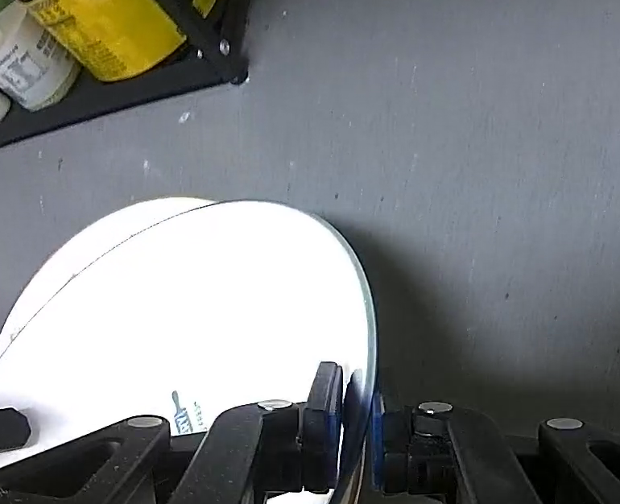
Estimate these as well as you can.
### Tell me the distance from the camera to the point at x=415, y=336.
about 8.9 inches

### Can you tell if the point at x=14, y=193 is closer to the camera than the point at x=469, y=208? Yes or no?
no

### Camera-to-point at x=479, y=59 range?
about 10.2 inches

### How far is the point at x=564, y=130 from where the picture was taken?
about 9.1 inches

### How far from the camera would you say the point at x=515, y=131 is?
about 9.4 inches

